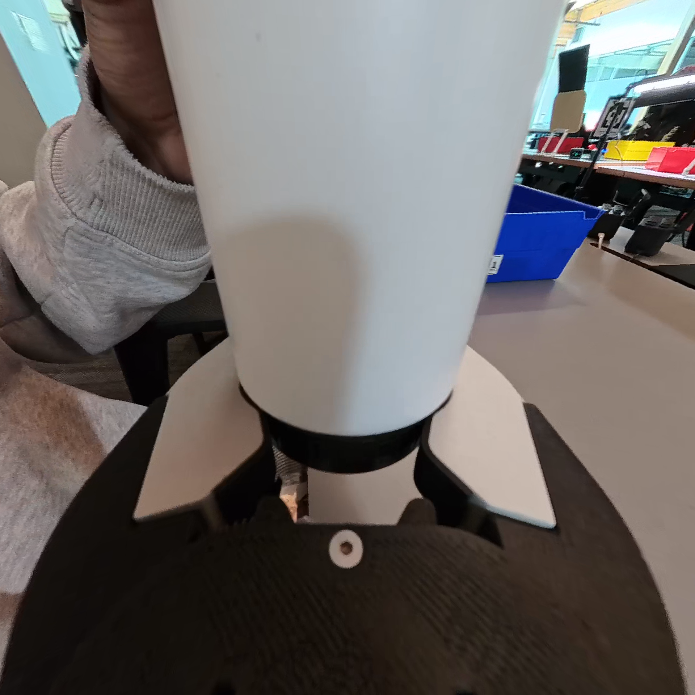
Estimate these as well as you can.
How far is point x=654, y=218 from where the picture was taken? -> 54.3 centimetres.
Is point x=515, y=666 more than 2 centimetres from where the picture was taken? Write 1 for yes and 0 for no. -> 1
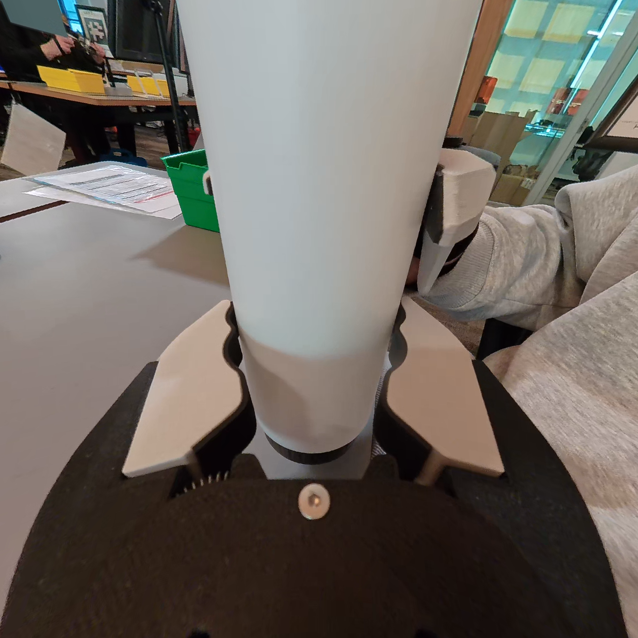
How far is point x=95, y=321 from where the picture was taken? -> 27.6 centimetres.
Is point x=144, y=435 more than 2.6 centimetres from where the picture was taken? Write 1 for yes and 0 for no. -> 1
